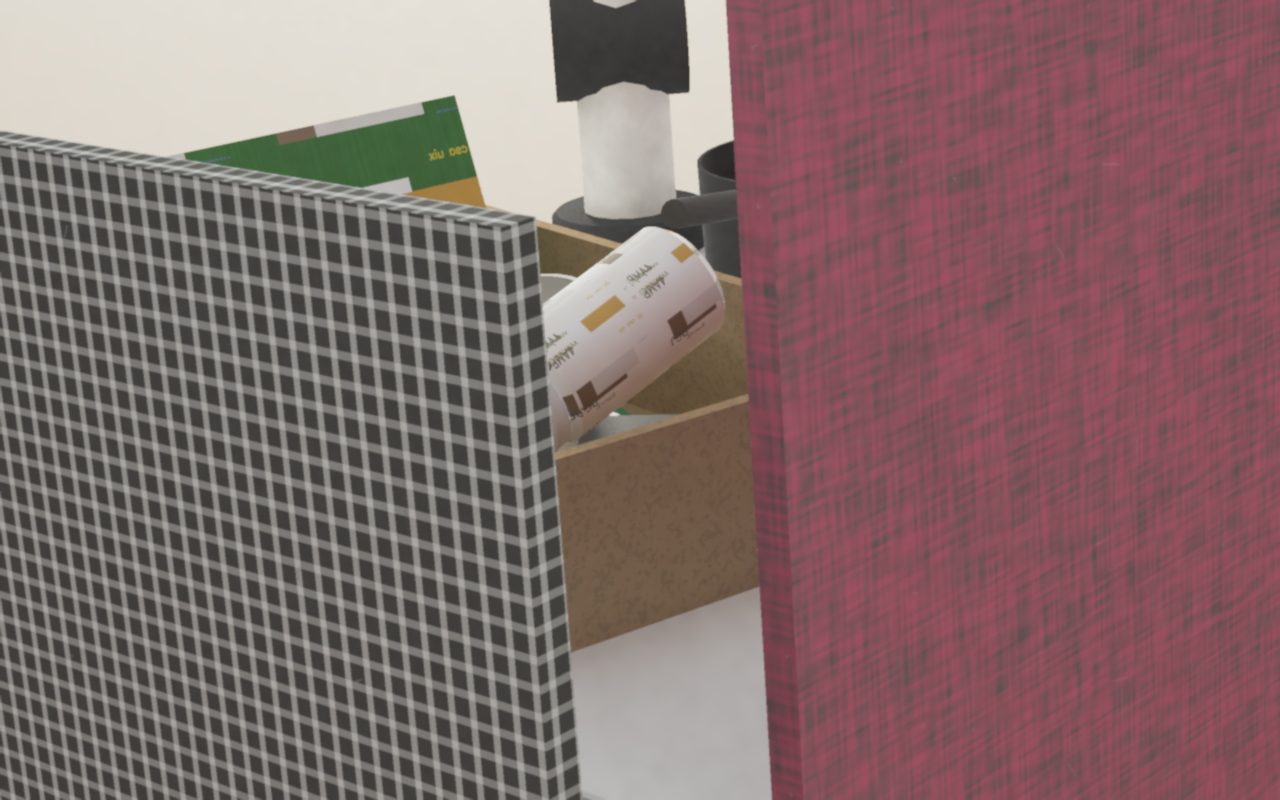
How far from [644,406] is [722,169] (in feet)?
1.181

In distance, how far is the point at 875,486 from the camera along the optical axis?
1392 mm

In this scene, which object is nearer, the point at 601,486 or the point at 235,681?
the point at 235,681

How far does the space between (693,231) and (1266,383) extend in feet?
2.938

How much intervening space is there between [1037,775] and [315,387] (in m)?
0.495

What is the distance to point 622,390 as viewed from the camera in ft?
5.815

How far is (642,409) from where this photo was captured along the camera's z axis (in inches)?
82.62

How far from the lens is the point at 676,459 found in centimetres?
170.5

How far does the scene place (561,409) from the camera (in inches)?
68.76

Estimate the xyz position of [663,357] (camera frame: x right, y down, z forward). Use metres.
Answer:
(0.015, -0.026, 1.787)

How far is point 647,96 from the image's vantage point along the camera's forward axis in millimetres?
2470

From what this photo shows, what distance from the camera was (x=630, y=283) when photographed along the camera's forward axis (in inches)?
69.97

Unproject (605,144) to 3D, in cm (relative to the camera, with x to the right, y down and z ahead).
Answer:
(-3.0, -22.0, 248.1)

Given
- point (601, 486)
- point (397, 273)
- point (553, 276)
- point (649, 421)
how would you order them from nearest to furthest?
point (397, 273), point (601, 486), point (649, 421), point (553, 276)

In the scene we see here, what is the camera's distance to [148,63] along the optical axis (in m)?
4.712

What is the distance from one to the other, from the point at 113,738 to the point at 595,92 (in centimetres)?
112.3

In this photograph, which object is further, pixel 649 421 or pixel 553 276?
pixel 553 276

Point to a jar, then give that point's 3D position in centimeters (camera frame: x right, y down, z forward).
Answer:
(626, 327), at (-0.8, -4.4, 176.5)
